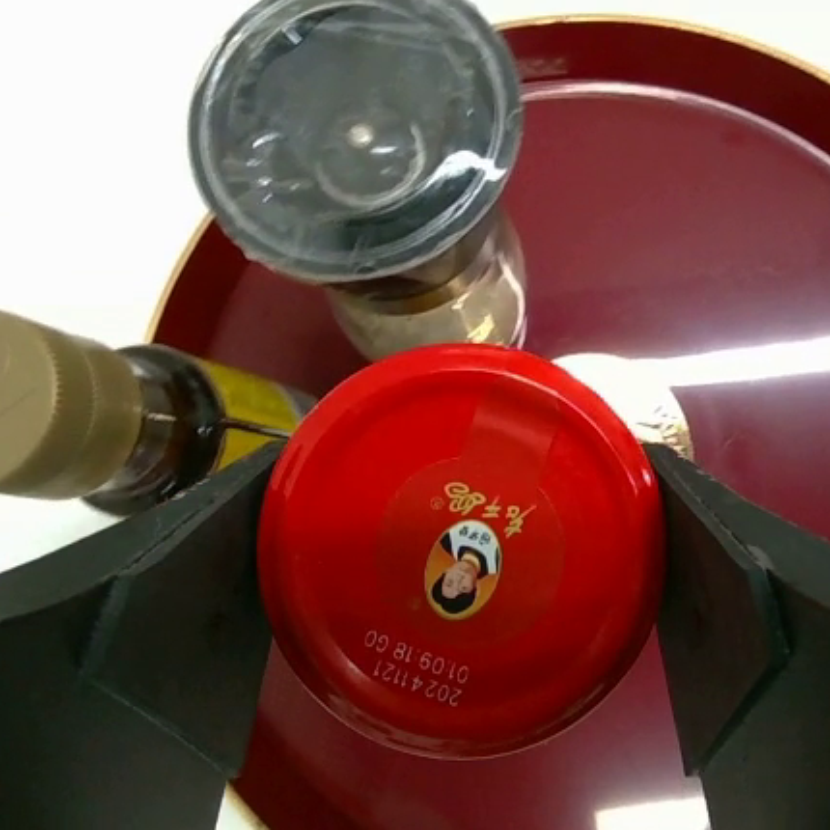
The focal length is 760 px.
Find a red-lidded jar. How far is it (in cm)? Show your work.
Position in the image: (462, 545)
Opposite edges: (461, 346), (461, 757)
Size in pixels = 757 - 346 = 411 px
True size ≈ 5.7 cm
Depth = focal length * true size / size in pixels = 760 * 5.7 / 411 = 10.5 cm
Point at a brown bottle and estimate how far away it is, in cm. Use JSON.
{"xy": [4, 404], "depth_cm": 11.1}
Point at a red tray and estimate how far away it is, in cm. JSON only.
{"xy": [728, 221], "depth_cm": 26.8}
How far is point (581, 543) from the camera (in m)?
0.105
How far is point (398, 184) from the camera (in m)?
0.135
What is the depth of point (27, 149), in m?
0.287
